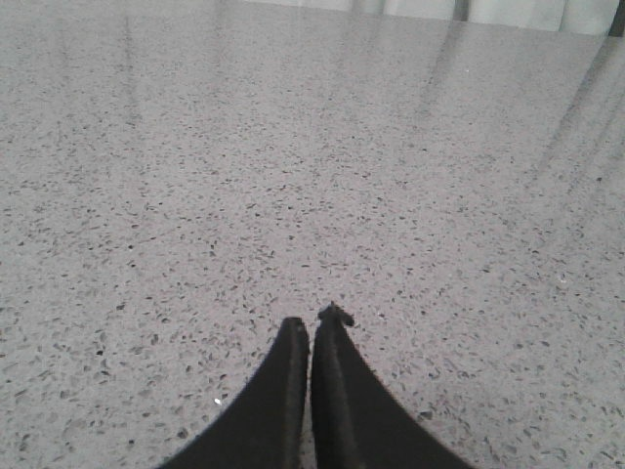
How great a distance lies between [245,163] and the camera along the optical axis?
0.262 metres

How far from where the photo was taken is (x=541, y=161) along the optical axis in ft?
1.005

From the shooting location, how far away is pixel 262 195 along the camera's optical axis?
238mm

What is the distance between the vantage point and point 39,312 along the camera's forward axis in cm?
16.5

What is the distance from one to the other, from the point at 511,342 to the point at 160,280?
0.132 m

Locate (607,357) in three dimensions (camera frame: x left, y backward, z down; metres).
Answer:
(-0.108, -0.178, 0.052)

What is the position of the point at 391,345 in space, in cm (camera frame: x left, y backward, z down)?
(-2.7, -17.0, 4.6)

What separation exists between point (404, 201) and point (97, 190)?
0.150 m

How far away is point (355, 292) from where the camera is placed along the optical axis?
0.622ft

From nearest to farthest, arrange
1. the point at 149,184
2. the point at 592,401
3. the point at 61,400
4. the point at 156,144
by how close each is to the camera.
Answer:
the point at 61,400
the point at 592,401
the point at 149,184
the point at 156,144

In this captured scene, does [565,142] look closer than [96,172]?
No

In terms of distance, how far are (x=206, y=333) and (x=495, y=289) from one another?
0.387 feet

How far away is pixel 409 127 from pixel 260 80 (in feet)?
0.400

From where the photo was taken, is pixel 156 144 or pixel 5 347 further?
pixel 156 144

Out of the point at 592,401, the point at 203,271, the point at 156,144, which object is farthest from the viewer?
the point at 156,144

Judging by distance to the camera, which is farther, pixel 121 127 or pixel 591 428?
pixel 121 127

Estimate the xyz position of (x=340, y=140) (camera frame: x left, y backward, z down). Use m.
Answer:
(-0.017, -0.299, -0.047)

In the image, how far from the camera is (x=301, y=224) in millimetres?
223

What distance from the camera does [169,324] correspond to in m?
0.167

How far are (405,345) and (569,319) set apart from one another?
0.235 feet

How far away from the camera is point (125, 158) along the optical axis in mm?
253

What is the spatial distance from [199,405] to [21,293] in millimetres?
79

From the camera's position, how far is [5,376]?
0.473 ft
